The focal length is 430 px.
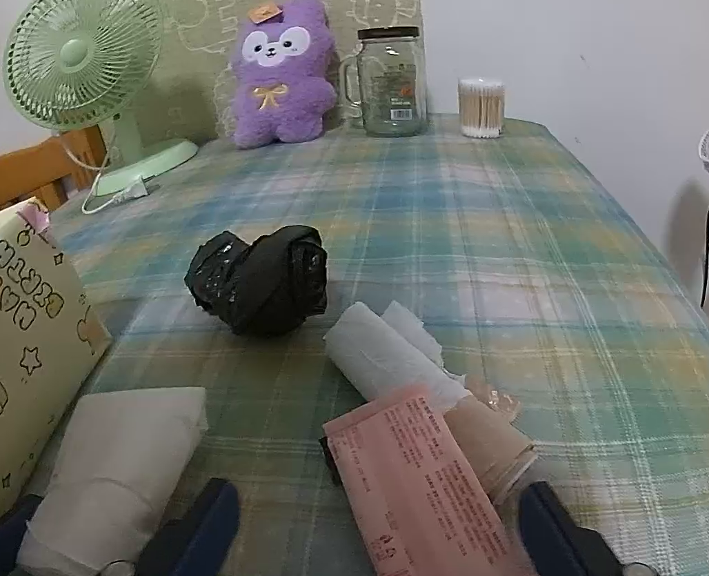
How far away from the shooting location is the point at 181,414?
0.437 feet

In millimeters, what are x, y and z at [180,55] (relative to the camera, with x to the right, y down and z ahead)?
(-274, -384, 567)

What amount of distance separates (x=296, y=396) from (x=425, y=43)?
547mm

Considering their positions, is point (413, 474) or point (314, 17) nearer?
point (413, 474)

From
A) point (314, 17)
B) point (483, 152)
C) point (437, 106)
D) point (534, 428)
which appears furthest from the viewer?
point (437, 106)

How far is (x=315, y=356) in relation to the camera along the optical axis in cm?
18.8

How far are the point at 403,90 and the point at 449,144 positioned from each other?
89mm

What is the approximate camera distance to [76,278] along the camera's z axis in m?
0.190

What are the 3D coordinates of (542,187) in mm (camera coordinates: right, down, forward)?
(158, -93, 335)

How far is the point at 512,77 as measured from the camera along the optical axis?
0.532 m

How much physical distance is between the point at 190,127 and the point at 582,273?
0.633m

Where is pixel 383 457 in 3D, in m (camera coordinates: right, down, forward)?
(0.009, 0.053, 0.126)

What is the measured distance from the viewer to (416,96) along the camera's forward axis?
0.477m

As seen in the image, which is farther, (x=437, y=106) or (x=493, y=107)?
(x=437, y=106)

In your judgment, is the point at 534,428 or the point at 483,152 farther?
the point at 483,152

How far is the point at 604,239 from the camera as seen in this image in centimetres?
25.6

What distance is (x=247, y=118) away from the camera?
51.5cm

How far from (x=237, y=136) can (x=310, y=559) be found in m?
0.532

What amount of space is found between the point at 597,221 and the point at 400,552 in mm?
276

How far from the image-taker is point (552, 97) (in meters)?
0.536

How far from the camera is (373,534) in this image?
10.8 centimetres

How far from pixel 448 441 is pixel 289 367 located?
0.281 ft

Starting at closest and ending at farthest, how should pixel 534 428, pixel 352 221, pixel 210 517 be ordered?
pixel 210 517 < pixel 534 428 < pixel 352 221
